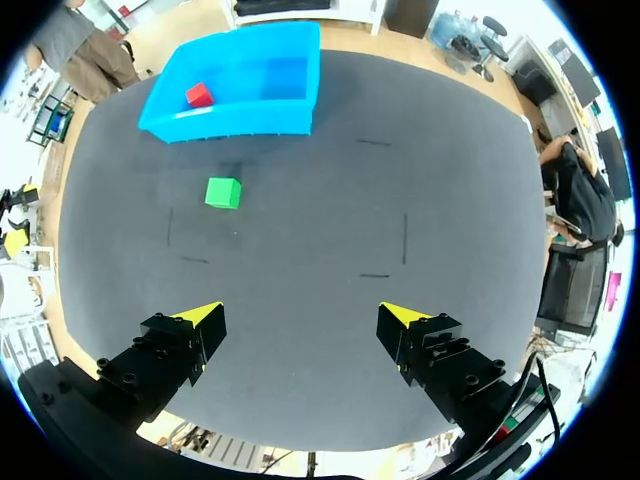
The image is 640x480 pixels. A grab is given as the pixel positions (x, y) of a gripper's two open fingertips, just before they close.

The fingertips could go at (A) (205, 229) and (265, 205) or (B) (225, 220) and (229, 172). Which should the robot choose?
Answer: B

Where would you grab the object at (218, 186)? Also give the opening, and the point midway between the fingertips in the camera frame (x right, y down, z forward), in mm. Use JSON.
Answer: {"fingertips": [[199, 208], [257, 181]], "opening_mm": 81, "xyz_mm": [-96, -45, 235]}

